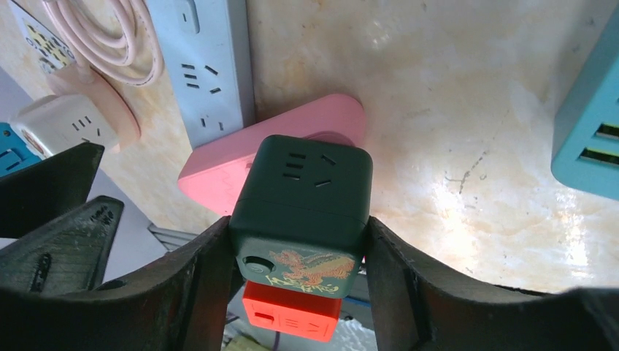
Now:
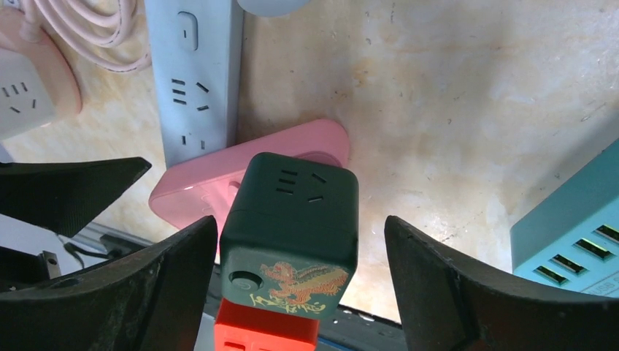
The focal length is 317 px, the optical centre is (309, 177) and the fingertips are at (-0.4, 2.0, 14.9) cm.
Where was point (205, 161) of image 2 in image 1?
[225, 143]
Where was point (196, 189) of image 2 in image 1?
[218, 172]
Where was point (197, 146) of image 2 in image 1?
[216, 128]
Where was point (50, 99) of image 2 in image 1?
[110, 125]
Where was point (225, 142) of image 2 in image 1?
[242, 122]
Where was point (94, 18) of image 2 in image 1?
[114, 43]
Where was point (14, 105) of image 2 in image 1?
[84, 136]
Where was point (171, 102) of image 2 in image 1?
[185, 86]
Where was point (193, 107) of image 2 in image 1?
[206, 90]
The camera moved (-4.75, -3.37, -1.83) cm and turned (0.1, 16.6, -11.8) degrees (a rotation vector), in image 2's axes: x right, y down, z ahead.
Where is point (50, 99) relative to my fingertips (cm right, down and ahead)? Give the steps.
In image 1: (110, 125)
Lens distortion: small
Corrected for the turn = (110, 125) rotated by (-0.1, -16.6, 11.8) degrees = (-30, 50)
Disparity in x = -30 - 50 = -80 px
Pixels from centre = -30 - 309 = -339 px
Depth = (focal length * move right - pixels from centre * move ahead) / disparity = (317 * (-4.75) - (-339) * (-1.83)) / (-80) = (-1505.75 - 620.37) / (-80) = -2126.12 / (-80) = 26.6 cm
Right of the camera ≈ -22.1 cm
Down from the camera ≈ -6.7 cm
Offset = (right, down, depth) - fingertips = (-22.1, -6.7, 26.6) - (-0.4, 2.0, 14.9) = (-21.7, -8.7, 11.7) cm
Would closing now pinch that exact spot? no
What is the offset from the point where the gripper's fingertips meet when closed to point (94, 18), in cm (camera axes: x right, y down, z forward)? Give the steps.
In image 1: (114, 43)
Lens distortion: small
Corrected for the turn = (114, 43) rotated by (-0.1, -16.6, 11.8) degrees = (1, -48)
Disparity in x = 1 - 94 = -93 px
Pixels from centre = 1 - 309 = -308 px
Depth = (focal length * move right - pixels from centre * move ahead) / disparity = (317 * (-4.75) - (-308) * (-1.83)) / (-93) = (-1505.75 - 563.64) / (-93) = -2069.39 / (-93) = 22.3 cm
Right of the camera ≈ -15.4 cm
Down from the camera ≈ -11.4 cm
Offset = (right, down, depth) - fingertips = (-15.4, -11.4, 22.3) - (-0.4, 2.0, 14.9) = (-15.0, -13.4, 7.4) cm
Would closing now pinch that exact spot? no
